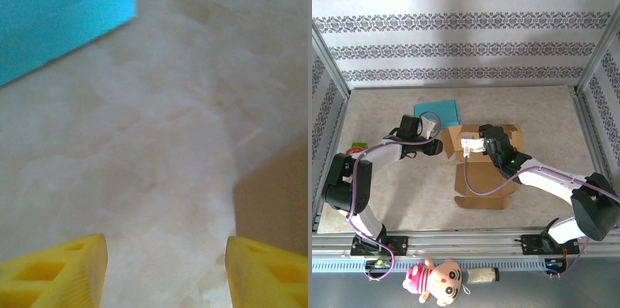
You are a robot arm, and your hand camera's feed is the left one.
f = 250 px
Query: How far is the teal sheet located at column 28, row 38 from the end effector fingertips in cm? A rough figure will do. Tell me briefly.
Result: About 14 cm straight-line.
